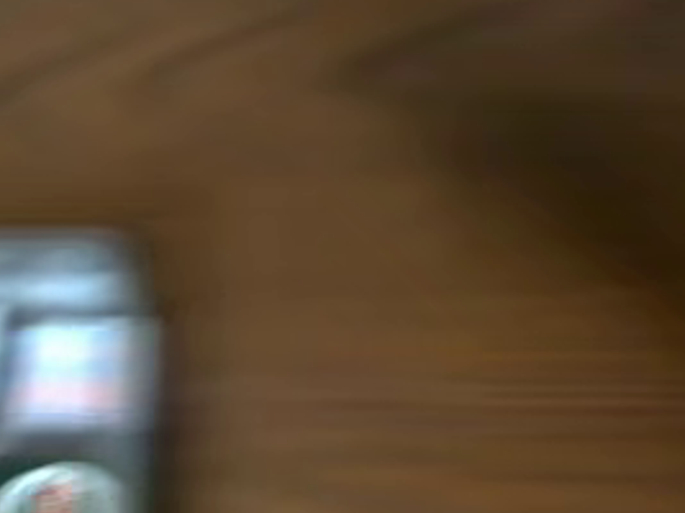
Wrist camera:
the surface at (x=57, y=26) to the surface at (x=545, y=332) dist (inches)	12.0
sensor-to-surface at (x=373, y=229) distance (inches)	16.5
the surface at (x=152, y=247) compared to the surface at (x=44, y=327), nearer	surface at (x=44, y=327)
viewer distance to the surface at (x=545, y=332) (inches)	15.8
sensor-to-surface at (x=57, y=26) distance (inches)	18.1
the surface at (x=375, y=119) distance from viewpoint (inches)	17.2
